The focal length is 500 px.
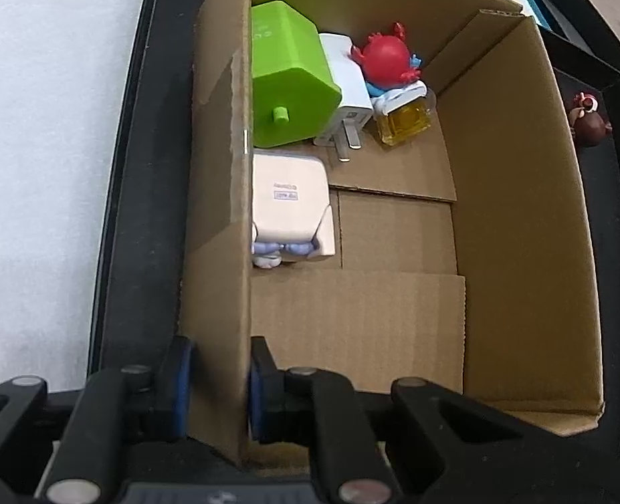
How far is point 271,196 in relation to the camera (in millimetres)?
197

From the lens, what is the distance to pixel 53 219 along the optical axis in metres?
0.205

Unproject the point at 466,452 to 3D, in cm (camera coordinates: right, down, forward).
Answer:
(2.5, 3.0, 6.9)

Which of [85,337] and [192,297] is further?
[85,337]

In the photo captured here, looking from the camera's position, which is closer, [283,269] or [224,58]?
[224,58]

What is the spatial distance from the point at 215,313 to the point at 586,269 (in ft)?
0.520

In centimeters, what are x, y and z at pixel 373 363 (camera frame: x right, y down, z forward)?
(3.2, 5.4, 23.9)

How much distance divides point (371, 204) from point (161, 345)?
5.07 inches

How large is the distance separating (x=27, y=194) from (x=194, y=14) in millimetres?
143

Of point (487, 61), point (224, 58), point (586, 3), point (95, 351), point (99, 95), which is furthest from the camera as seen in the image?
point (586, 3)

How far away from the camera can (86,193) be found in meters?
0.215

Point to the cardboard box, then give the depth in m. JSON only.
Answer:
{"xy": [225, 184], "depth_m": 0.150}

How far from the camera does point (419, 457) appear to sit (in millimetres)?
77

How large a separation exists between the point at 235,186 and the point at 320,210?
0.067 metres

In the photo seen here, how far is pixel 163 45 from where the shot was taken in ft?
0.809

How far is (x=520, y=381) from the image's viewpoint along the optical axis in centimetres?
22.0

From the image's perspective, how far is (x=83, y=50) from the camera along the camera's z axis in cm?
22.8

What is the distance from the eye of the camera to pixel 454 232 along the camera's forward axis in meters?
0.280
